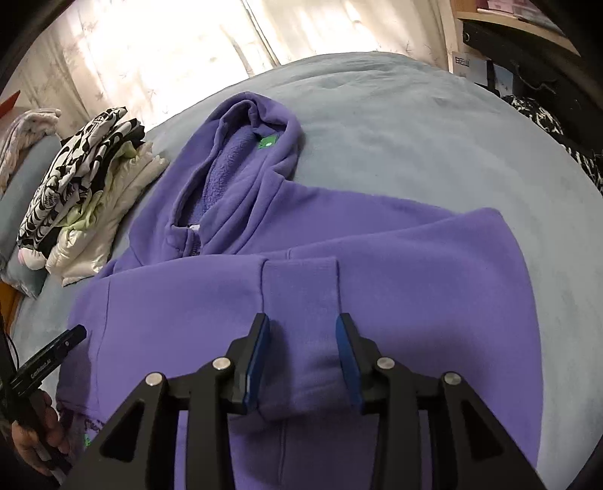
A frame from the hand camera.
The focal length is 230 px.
Input: From this vantage point, how far off is the point at 183,241? (Unit: millimetres) Format: JSON
Output: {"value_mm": 207}
Input: From this vantage point, how far off is the point at 357,256? (Unit: millimetres) Format: JSON
Output: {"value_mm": 145}
Input: From this vantage point, how far off is the point at 210,165? (Unit: millimetres) Format: JSON
Output: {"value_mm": 262}
Input: From this vantage point, how far off is the point at 358,337? (Unit: millimetres) Format: JSON
Output: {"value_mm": 96}
Input: From this vantage point, how far off is the point at 221,300? (Unit: millimetres) Format: JSON
Output: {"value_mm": 147}
